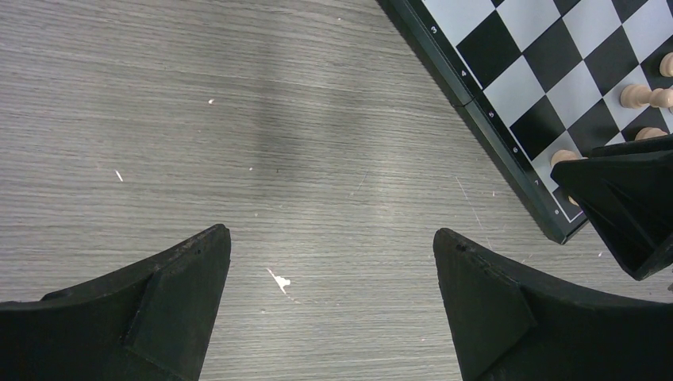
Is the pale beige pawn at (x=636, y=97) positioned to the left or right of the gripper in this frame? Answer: Right
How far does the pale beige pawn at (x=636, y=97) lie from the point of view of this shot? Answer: About 222 mm
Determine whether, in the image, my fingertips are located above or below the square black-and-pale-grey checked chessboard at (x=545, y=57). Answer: Below
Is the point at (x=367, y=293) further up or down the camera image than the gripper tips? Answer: Down
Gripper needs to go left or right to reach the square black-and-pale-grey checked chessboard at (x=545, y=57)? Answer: Right
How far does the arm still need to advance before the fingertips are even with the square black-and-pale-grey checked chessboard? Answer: About 119 mm
